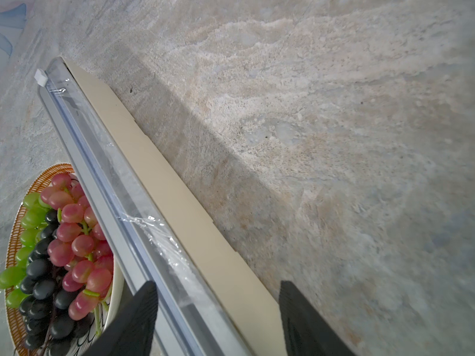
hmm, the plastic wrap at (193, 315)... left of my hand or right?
left
